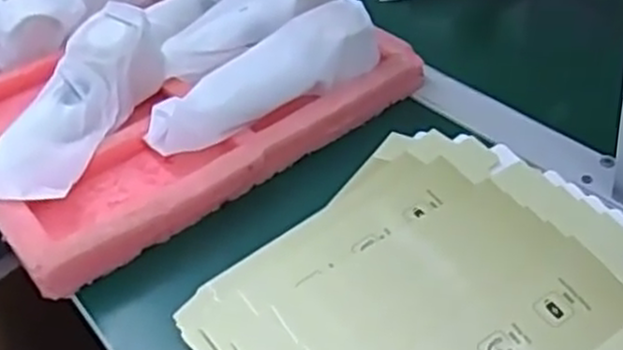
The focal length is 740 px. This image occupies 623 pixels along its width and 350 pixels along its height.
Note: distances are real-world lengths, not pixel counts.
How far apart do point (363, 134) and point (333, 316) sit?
20.1cm

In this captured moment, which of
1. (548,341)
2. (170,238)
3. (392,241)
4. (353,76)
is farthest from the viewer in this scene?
(353,76)

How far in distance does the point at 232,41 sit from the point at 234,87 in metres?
0.098

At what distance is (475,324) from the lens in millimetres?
402

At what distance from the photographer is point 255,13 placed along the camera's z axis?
62.9cm

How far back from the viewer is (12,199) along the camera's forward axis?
530mm

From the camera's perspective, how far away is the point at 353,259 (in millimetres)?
449

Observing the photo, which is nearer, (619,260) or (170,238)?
(619,260)

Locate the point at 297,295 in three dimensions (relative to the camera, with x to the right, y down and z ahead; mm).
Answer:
(-8, 69, 435)

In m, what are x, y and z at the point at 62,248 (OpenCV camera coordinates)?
(-0.158, 0.046, 0.494)

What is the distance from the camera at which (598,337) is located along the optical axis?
15.50 inches

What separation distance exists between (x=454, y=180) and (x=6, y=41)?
433 mm

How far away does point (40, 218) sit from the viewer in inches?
21.11

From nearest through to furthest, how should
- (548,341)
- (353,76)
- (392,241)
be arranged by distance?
(548,341) → (392,241) → (353,76)

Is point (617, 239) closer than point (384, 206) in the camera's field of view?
Yes

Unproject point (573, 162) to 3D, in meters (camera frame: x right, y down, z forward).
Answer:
(0.190, -0.009, 0.521)

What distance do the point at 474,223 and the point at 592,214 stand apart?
73 mm

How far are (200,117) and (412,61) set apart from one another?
0.183 metres

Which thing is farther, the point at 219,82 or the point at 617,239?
the point at 219,82

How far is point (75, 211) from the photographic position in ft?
1.776

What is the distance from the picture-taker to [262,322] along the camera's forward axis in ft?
1.388

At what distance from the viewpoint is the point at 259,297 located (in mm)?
436

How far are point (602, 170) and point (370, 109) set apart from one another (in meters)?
0.186
